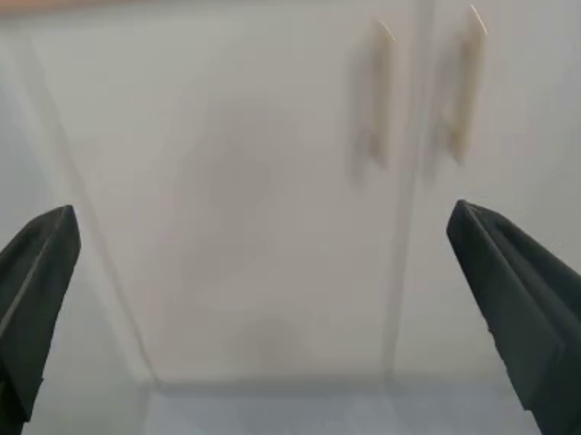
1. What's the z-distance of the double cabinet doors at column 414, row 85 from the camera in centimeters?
53.5 cm
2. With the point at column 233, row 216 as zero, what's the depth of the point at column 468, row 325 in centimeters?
15.0 cm
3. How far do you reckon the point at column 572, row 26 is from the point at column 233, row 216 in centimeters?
39.7 cm
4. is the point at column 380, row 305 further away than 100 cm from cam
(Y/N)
N
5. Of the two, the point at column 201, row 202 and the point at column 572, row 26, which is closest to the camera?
the point at column 572, row 26
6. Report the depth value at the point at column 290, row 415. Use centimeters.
92.4 cm
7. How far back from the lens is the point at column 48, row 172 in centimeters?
57.8 cm
